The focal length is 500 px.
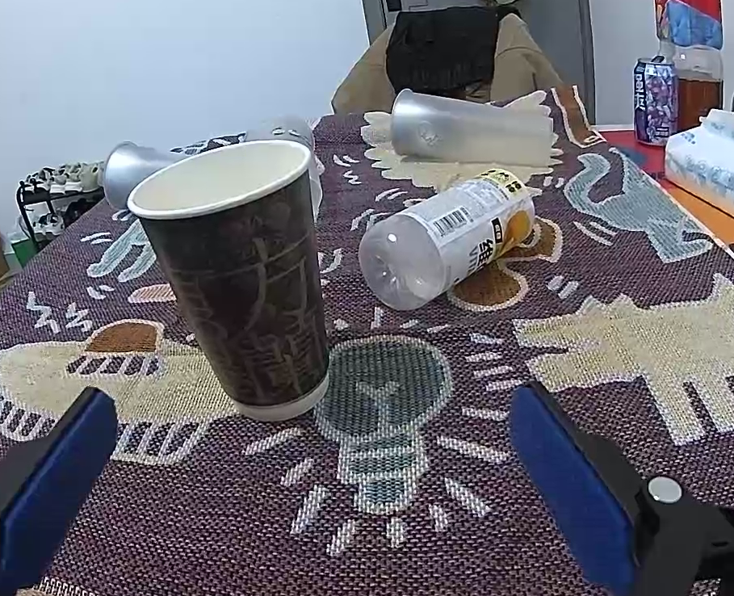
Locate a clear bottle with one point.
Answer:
[445,237]

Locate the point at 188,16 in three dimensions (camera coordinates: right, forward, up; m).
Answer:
(-0.688, 1.635, 1.105)

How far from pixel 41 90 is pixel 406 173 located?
207.4 centimetres

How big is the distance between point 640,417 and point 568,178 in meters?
0.338

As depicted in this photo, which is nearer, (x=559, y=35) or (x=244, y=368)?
(x=244, y=368)

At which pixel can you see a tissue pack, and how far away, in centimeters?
(731, 167), 37.3 centimeters

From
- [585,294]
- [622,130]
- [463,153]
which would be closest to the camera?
[585,294]

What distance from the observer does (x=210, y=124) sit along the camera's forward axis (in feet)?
6.209

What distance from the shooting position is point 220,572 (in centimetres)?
18.8

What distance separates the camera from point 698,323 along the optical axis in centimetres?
27.3

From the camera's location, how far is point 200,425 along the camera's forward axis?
271mm

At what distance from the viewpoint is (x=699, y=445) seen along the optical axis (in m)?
0.203

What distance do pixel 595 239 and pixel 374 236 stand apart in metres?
0.199

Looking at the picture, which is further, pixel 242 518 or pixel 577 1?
pixel 577 1

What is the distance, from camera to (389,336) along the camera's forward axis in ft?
1.038

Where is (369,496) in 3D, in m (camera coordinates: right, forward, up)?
(0.003, 0.221, -0.094)

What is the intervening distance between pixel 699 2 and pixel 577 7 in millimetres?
1424

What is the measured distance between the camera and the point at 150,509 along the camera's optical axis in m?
0.219

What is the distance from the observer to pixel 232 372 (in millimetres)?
245
